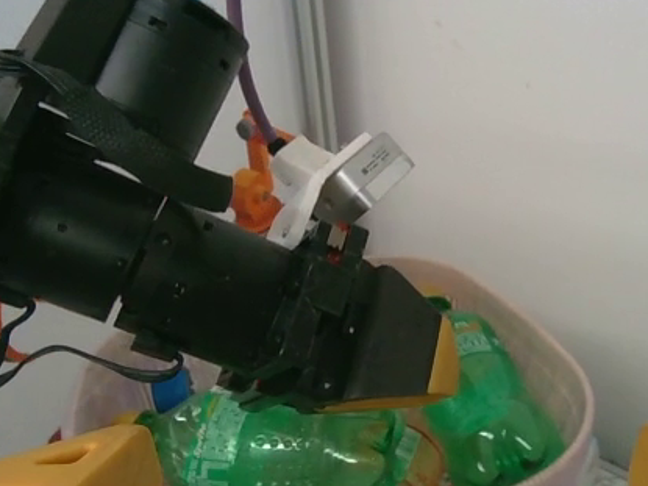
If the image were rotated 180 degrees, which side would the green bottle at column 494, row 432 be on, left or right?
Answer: left
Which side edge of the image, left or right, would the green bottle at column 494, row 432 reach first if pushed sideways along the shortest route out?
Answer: right
